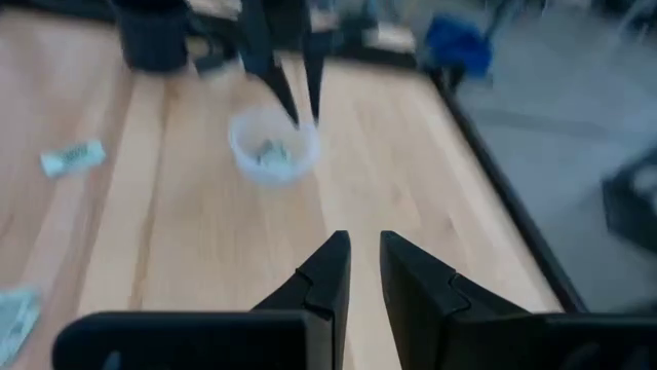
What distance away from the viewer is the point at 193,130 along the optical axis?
16.90 inches

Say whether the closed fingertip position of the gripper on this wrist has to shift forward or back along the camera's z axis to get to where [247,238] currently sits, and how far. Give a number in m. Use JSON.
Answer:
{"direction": "forward", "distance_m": 0.248}

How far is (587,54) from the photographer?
4214 mm

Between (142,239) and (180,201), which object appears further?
(180,201)

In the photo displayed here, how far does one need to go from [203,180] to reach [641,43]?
7.45 metres

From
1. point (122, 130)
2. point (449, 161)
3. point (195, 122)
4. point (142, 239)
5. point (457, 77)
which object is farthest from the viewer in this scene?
point (457, 77)

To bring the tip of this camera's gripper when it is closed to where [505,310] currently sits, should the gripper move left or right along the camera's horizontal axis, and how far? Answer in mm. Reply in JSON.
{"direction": "right", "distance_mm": 20}

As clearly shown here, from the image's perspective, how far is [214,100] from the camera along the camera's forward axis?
0.48m

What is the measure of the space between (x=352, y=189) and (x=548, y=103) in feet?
10.70

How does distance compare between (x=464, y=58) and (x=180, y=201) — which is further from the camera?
(x=464, y=58)

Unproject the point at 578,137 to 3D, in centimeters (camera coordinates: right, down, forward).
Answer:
(205.0, -40.7, 271.6)

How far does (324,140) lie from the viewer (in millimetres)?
491

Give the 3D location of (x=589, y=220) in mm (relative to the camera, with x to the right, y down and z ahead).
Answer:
(1609, 211, 2039)

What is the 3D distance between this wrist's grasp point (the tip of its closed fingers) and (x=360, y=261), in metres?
0.28

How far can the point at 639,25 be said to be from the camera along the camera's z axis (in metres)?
4.85

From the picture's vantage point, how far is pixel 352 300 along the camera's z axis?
0.35 metres

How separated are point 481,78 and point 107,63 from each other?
299.3 cm

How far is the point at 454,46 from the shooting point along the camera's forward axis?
262.2 centimetres

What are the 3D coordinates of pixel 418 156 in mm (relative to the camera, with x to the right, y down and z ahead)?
(140, -48, 532)

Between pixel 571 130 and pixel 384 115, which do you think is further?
pixel 571 130

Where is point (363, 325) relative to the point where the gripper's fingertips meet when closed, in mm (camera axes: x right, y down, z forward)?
(23, 122, 226)

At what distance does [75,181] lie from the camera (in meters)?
0.34

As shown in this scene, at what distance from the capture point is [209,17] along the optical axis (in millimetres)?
559

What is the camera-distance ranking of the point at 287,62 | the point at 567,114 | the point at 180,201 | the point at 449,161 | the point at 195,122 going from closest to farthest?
the point at 180,201 < the point at 195,122 < the point at 449,161 < the point at 287,62 < the point at 567,114

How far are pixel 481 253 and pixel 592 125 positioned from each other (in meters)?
3.33

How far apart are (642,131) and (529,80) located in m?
1.20

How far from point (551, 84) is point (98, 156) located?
12.774 ft
